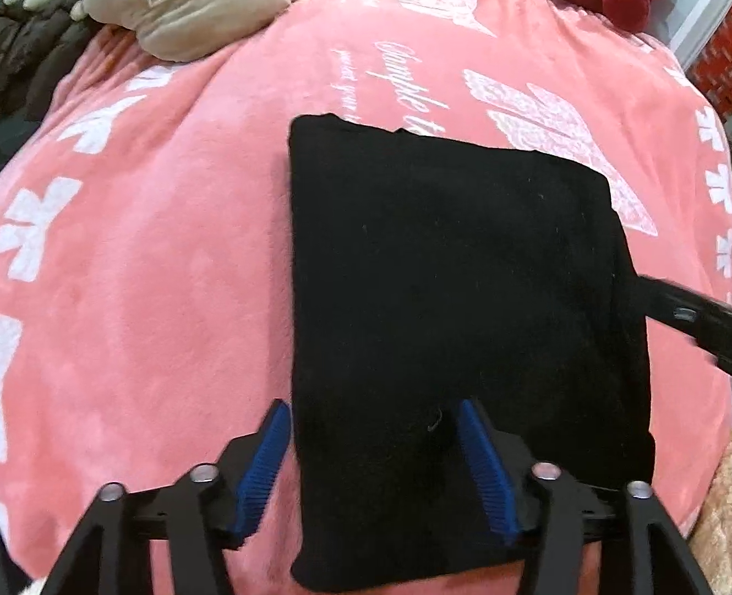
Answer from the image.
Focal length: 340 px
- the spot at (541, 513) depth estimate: 6cm.
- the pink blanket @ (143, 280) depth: 18cm.
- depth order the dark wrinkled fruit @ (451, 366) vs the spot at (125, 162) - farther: Can't see any dark wrinkled fruit.
